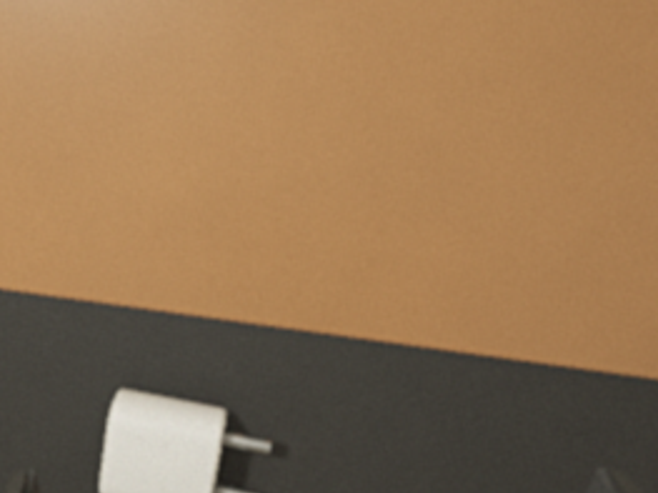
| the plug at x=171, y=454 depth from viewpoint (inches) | 8.9 |
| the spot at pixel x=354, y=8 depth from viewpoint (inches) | 8.6 |
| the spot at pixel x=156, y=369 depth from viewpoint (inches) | 9.4 |
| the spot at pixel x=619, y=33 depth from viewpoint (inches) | 8.8 |
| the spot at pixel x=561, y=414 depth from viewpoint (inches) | 9.8 |
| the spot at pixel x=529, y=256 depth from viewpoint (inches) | 9.3 |
